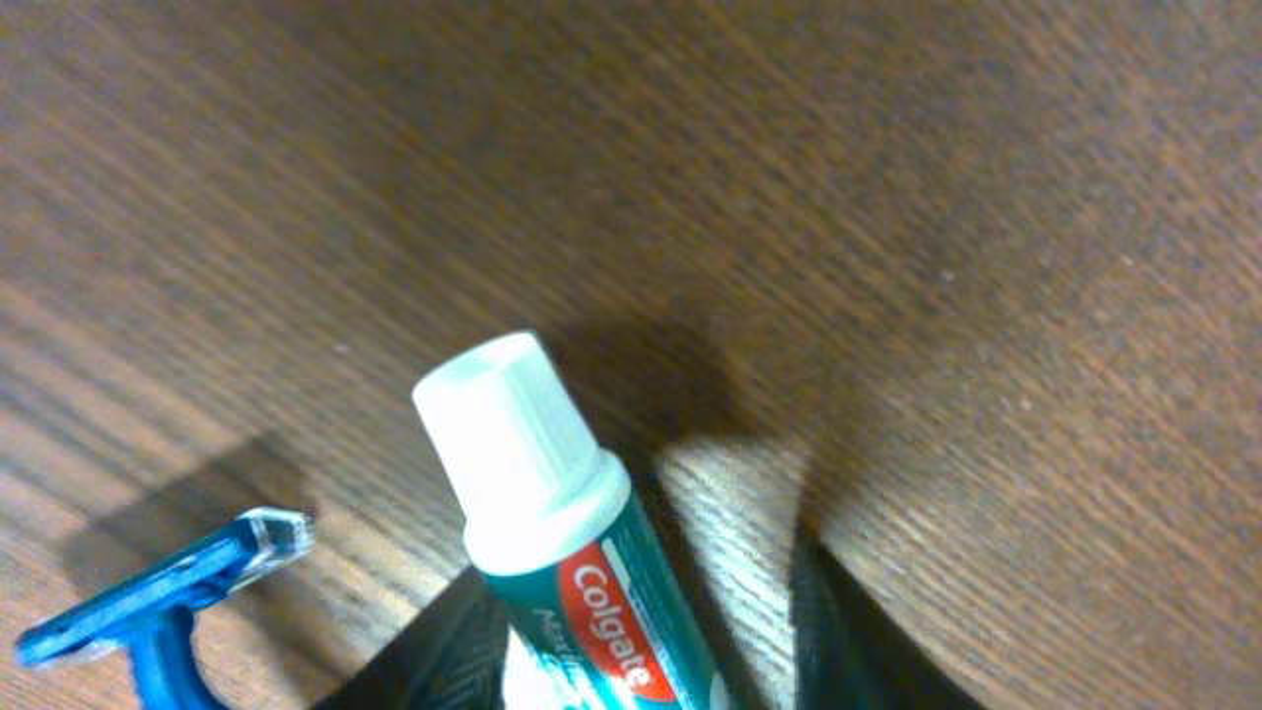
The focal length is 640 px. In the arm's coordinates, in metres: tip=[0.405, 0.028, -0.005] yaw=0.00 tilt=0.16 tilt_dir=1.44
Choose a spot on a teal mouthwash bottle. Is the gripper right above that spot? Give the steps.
Teal mouthwash bottle: at (562, 549)
Spot straight below the gripper: (623, 587)
Gap right in the picture ≈ -0.008 m
Gap up in the picture ≈ 0.017 m
Picture right, in the arm's axes = (cos(yaw), sin(yaw)) = (cos(0.00), sin(0.00)) = (1.000, 0.000)
Picture up, in the arm's axes = (-sin(yaw), cos(yaw)) = (0.000, 1.000)
Move = gap right × picture right + gap up × picture up = -0.008 × (1.000, 0.000) + 0.017 × (0.000, 1.000) = (-0.008, 0.017) m
Goal = tip + move = (0.405, 0.028) + (-0.008, 0.017) = (0.397, 0.045) m
Distance to move = √((-0.008)² + 0.017²) = 0.019 m
Lined up (within 0.02 m)? 0.019 < 0.02, so yes
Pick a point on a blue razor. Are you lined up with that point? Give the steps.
Blue razor: at (139, 618)
Spot straight below the gripper: (623, 587)
Gap right in the picture ≈ -0.067 m
Gap up in the picture ≈ -0.001 m
Picture right, in the arm's axes = (cos(yaw), sin(yaw)) = (cos(0.00), sin(0.00)) = (1.000, 0.000)
Picture up, in the arm's axes = (-sin(yaw), cos(yaw)) = (0.000, 1.000)
Move = gap right × picture right + gap up × picture up = -0.067 × (1.000, 0.000) + (-0.001) × (0.000, 1.000) = (-0.067, -0.001) m
Goal = tip + move = (0.405, 0.028) + (-0.067, -0.001) = (0.338, 0.027) m
Distance to move = √((-0.067)² + (-0.001)²) = 0.067 m
Lined up (within 0.02 m)? 0.067 ≥ 0.02, so no
